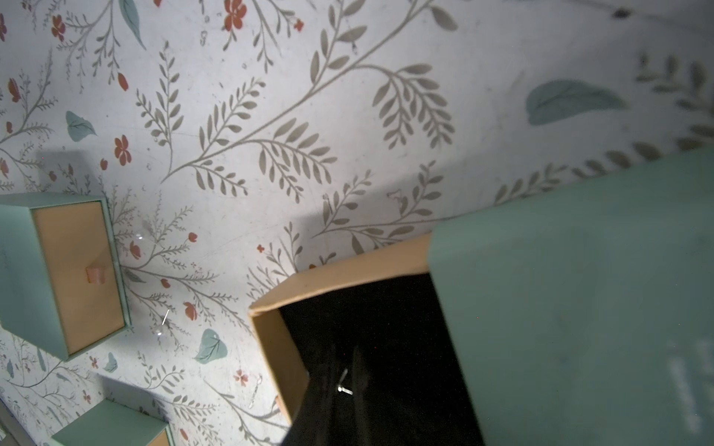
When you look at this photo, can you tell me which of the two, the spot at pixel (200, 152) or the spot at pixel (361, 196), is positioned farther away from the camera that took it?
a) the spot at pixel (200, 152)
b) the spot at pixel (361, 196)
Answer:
a)
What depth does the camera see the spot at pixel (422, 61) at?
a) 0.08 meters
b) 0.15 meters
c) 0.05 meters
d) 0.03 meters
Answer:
a)
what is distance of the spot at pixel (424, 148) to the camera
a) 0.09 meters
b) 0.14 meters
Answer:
a)
